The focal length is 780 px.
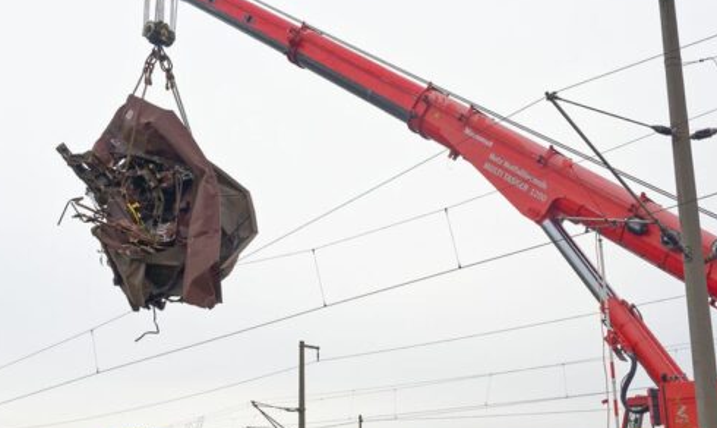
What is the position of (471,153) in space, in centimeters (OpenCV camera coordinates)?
(194, -103, 1351)

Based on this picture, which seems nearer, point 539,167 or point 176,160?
point 176,160

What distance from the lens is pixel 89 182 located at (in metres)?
9.99

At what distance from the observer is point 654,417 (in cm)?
1135

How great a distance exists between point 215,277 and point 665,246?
6.45m

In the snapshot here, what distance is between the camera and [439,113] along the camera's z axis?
45.7 ft

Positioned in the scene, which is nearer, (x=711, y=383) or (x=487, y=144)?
(x=711, y=383)

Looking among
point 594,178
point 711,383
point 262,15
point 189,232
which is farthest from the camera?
point 262,15

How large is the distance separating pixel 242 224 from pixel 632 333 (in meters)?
6.17

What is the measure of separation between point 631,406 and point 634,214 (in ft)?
9.74

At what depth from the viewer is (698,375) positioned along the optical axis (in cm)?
754

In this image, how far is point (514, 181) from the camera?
1290 cm

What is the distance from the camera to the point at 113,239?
9.52m

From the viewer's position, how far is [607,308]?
39.4 ft

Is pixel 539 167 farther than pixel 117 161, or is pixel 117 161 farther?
pixel 539 167

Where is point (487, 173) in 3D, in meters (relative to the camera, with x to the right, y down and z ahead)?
(2.19, -0.67, 13.29)

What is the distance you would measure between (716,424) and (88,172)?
25.8 ft

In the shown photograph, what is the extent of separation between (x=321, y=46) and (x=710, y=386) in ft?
33.0

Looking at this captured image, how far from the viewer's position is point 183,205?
977cm

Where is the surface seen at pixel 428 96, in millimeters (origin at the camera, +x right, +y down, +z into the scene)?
(1234, -2091, 14094)

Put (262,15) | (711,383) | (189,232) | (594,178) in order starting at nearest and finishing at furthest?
(711,383) → (189,232) → (594,178) → (262,15)

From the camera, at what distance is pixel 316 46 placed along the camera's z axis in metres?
15.3

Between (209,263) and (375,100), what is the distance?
21.3ft
